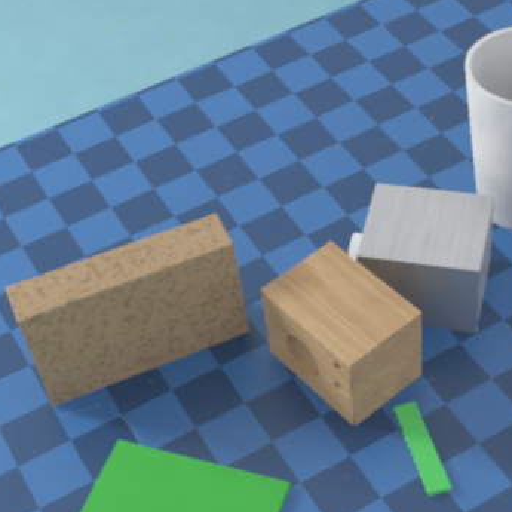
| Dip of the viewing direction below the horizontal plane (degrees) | 47 |
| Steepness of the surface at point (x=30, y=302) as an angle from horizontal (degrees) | 0 |
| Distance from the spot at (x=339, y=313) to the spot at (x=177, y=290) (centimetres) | 9 |
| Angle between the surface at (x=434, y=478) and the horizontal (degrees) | 1 |
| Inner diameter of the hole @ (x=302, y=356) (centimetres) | 3 |
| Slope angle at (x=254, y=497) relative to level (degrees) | 0 |
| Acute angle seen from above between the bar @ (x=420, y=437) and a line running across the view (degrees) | 76 |
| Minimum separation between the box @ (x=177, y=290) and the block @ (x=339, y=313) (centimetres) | 2 |
